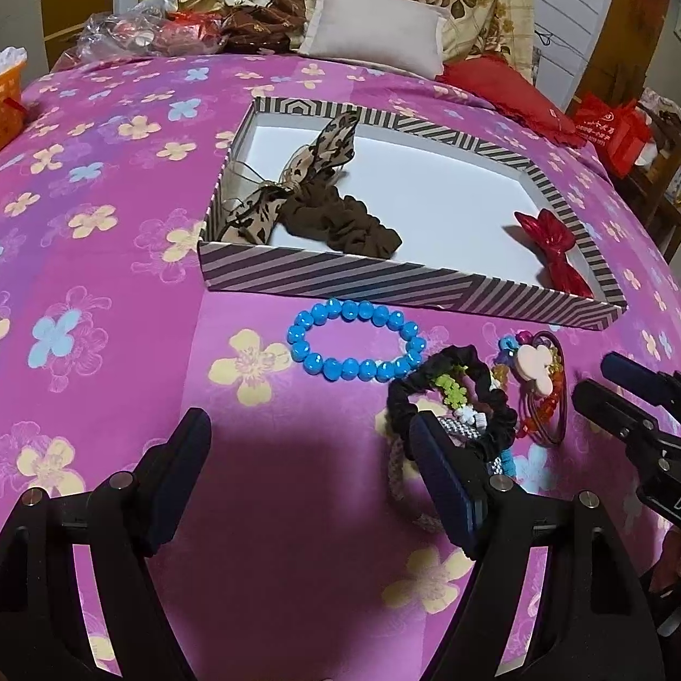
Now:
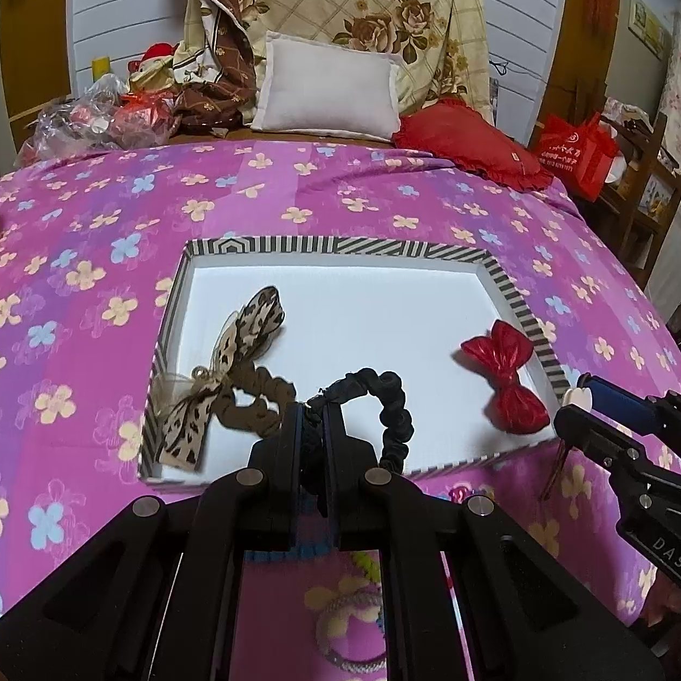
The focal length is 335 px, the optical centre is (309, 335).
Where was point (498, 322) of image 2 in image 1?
[544, 211]
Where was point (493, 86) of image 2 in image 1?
[536, 54]
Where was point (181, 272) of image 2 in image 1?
[248, 120]
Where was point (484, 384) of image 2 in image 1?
[533, 258]
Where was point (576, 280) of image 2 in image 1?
[605, 221]
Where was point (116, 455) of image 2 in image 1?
[160, 257]
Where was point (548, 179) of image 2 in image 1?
[581, 141]
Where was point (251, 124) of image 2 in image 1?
[298, 50]
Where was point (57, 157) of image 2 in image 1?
[101, 60]
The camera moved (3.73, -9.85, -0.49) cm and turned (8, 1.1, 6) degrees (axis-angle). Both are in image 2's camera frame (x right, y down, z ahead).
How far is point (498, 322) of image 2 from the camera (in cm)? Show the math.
Match in image 1: (544, 211)
Lens distortion: too large to triangulate
Depth: about 28.0 cm
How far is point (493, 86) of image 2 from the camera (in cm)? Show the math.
Match in image 1: (536, 54)
Lens distortion: too large to triangulate
Depth: about 85.0 cm
